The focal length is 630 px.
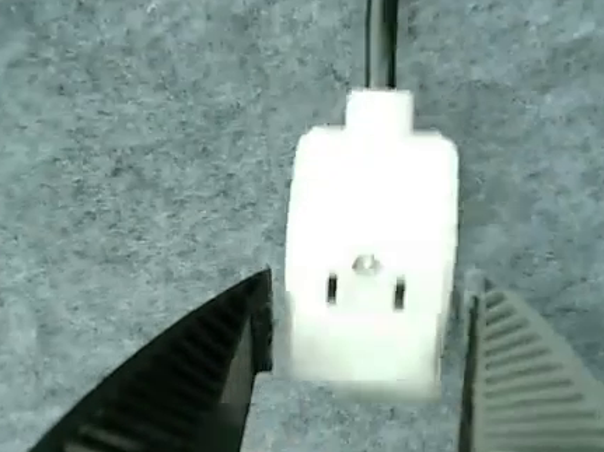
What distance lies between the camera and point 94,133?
14.3 cm

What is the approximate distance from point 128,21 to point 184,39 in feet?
0.038

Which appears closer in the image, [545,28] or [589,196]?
[545,28]

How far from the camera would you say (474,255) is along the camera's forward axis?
15.7 centimetres

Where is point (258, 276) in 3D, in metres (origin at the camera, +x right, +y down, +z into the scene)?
(-0.009, 0.010, 0.128)

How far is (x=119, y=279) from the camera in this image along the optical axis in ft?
0.549

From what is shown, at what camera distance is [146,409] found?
0.306 ft

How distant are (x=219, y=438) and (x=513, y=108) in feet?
0.294

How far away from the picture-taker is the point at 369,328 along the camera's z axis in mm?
114

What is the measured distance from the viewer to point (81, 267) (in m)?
0.166

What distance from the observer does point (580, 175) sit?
143 mm

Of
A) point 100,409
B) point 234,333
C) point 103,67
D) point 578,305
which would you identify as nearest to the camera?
point 100,409

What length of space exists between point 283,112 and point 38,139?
5.7cm

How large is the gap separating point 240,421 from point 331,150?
50 mm

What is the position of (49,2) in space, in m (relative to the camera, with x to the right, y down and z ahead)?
(-0.050, -0.045, 0.126)

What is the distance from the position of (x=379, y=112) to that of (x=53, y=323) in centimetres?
11.5

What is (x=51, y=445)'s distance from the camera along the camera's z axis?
8.4 cm

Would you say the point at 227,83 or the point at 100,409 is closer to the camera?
the point at 100,409

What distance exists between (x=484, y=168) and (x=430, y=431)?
0.092 metres

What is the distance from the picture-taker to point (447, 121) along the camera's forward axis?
5.41 inches

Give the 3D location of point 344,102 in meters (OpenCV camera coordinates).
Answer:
(0.009, -0.027, 0.135)

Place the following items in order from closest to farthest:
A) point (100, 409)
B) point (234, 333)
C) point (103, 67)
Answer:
1. point (100, 409)
2. point (234, 333)
3. point (103, 67)
